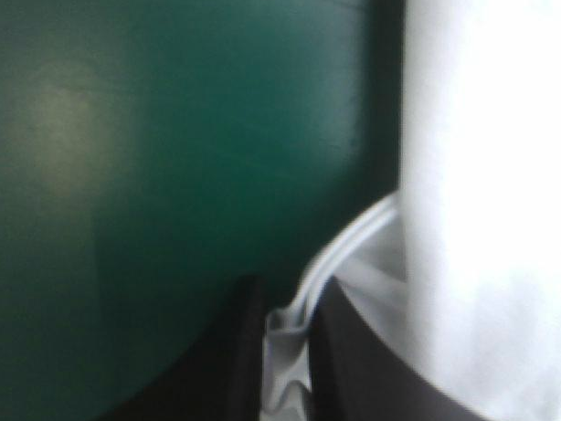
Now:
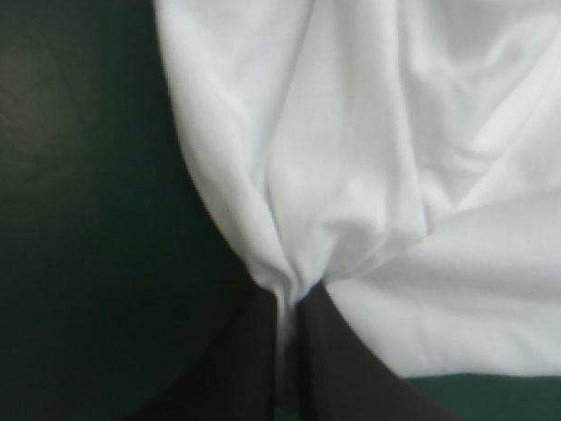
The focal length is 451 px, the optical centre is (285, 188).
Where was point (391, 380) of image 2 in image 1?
on the gripper
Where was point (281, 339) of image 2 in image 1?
on the gripper
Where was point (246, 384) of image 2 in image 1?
on the gripper
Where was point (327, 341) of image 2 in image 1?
on the gripper
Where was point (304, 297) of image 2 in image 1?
on the gripper
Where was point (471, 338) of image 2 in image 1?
out of view
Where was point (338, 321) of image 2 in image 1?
on the gripper
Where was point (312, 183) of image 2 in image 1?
out of view
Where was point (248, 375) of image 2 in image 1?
on the gripper
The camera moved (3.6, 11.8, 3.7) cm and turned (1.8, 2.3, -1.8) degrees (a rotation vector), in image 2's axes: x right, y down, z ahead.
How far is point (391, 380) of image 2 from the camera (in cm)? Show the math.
Match in image 1: it moves with the camera, so can't triangulate
Estimated depth ≈ 7.2 cm
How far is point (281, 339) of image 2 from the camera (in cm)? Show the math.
Match in image 1: it moves with the camera, so can't triangulate
Estimated depth ≈ 10.7 cm
